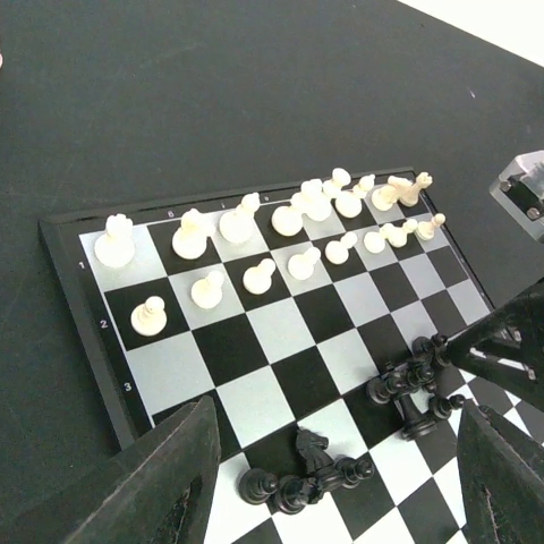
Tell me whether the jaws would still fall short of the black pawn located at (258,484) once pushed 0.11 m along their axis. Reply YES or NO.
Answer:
NO
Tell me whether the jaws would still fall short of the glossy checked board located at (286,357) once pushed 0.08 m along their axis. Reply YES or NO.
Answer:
YES
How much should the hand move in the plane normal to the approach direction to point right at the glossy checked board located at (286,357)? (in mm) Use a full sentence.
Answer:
It's 30 mm left and 74 mm down in the gripper's frame.
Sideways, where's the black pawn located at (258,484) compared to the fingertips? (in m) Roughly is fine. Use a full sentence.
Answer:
Laterally, the black pawn located at (258,484) lies away from the gripper tips by 0.04 m left.
